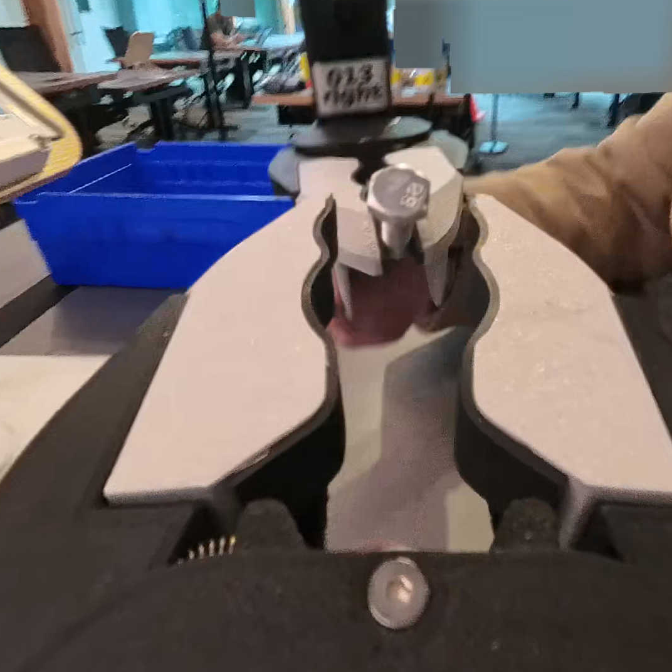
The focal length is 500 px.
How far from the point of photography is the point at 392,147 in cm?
22.9

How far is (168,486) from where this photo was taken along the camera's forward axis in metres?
0.07

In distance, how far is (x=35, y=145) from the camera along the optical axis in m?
0.32

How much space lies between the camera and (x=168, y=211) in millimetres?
462

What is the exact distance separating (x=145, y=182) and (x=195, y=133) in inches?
165.60

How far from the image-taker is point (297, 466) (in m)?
0.07

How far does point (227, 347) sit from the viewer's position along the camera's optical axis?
8.6 centimetres

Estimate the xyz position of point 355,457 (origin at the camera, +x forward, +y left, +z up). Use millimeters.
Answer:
(328, -15, -68)

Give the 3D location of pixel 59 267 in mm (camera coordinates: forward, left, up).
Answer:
(531, 266, 77)

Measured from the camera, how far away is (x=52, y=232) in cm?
50.2

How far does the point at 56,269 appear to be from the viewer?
1.752ft

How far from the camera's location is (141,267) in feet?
1.69

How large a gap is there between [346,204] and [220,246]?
1.089 feet

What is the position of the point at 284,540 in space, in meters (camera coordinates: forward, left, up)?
(0.063, 0.005, -0.021)
